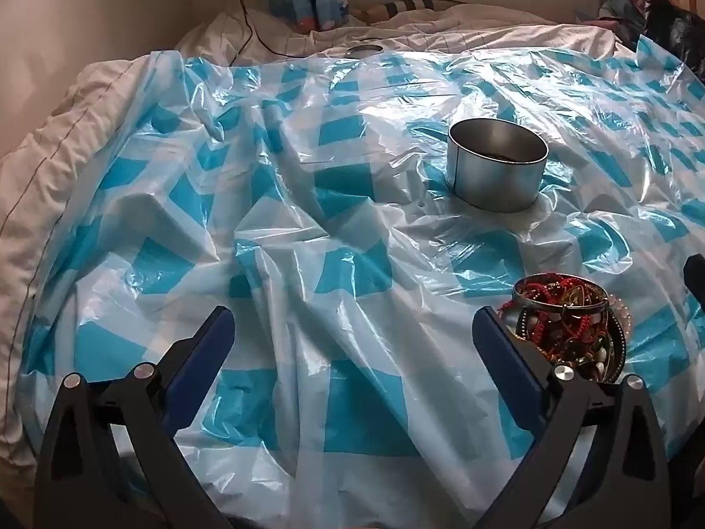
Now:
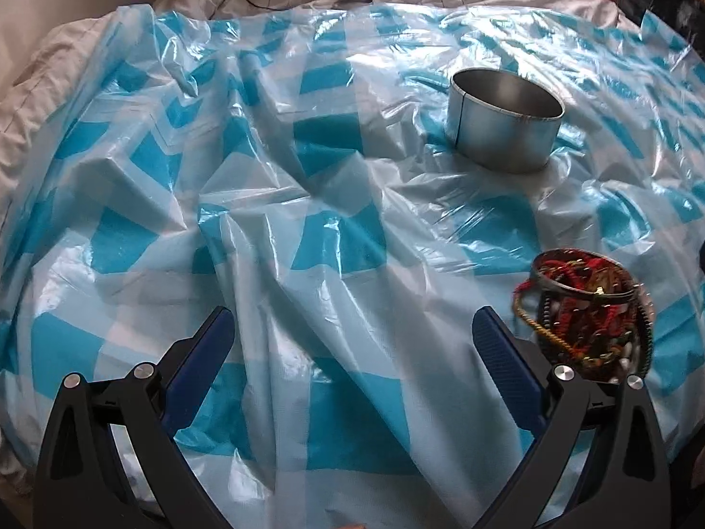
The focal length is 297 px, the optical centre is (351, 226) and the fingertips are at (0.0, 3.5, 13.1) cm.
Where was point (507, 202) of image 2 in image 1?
[495, 236]
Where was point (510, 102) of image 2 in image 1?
[502, 148]
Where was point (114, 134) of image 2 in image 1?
[154, 172]
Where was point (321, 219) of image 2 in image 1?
[339, 254]
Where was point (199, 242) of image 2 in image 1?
[234, 271]
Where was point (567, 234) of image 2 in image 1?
[549, 261]
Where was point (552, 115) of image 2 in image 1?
[537, 158]
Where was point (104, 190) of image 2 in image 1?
[146, 222]
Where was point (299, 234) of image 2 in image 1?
[321, 266]
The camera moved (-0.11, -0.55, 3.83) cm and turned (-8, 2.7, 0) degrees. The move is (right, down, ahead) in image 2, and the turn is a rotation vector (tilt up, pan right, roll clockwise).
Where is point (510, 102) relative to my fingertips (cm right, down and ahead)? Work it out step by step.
Same point in image 1: (502, 148)
Lens distortion: too large to triangulate
Depth ≈ 22.9 cm
Right of the camera ≈ 14.8 cm
Down from the camera ≈ -11.6 cm
Offset = (right, down, depth) - fingertips = (14.8, -11.6, 22.9) - (0.0, 3.5, 13.1) = (14.8, -15.1, 9.8) cm
Would the fingertips close on that exact spot? no
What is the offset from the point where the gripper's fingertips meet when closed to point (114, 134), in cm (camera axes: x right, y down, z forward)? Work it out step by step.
Same point in image 1: (154, 172)
Lens distortion: too large to triangulate
Depth ≈ 20.4 cm
Right of the camera ≈ -22.5 cm
Down from the camera ≈ -8.8 cm
Offset = (right, down, depth) - fingertips = (-22.5, -8.8, 20.4) - (0.0, 3.5, 13.1) = (-22.5, -12.3, 7.3) cm
Would the fingertips close on that exact spot? no
